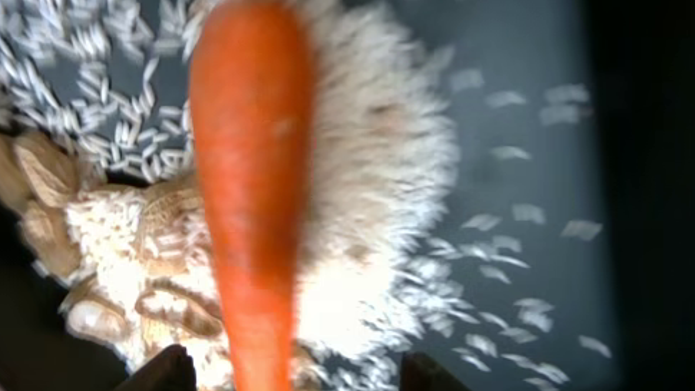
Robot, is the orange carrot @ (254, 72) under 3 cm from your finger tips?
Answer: no
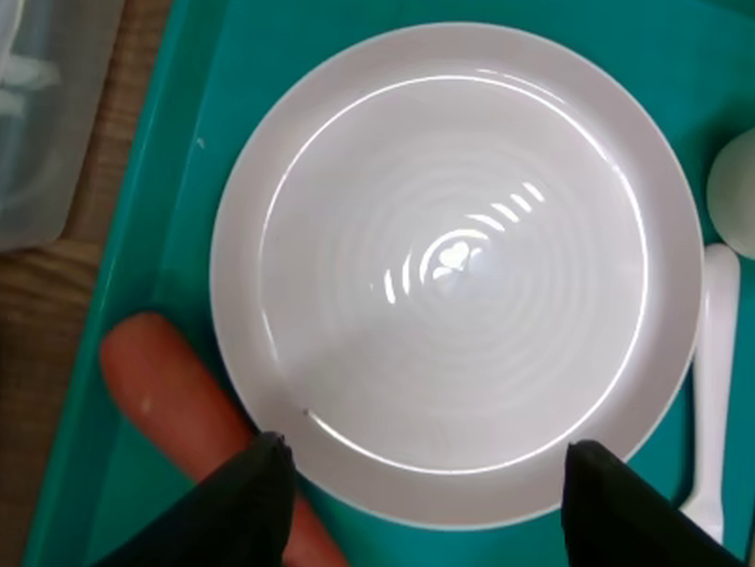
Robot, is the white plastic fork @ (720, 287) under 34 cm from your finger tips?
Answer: yes
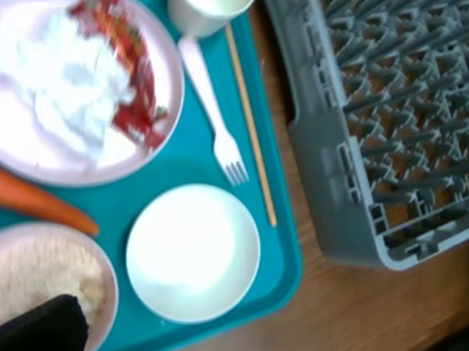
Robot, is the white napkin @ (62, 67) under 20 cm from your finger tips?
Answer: no
